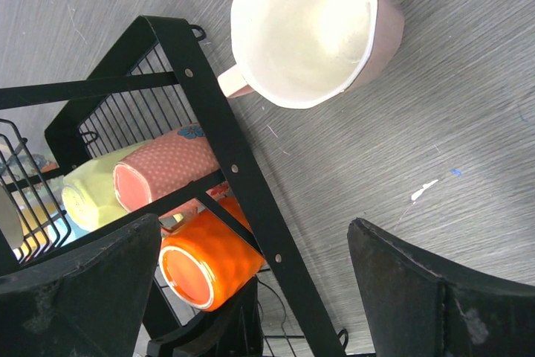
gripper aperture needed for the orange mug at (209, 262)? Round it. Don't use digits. Three inches
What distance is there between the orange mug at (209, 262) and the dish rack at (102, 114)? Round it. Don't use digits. Twelve inches
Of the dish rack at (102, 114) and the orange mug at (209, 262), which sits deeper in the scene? The dish rack
